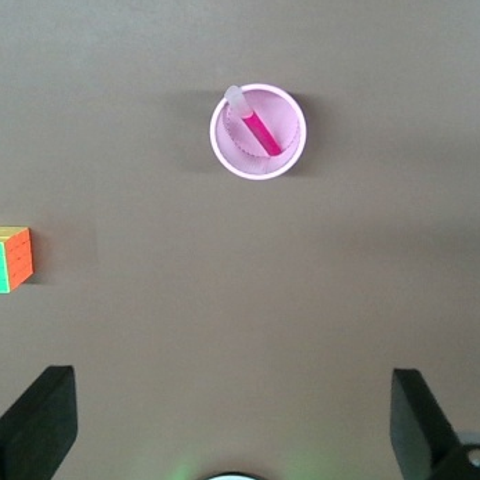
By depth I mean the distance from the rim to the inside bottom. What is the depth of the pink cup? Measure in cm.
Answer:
roughly 9.0 centimetres
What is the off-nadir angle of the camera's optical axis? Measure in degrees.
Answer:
roughly 19°
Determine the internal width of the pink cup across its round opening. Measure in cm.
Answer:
roughly 8.2 centimetres
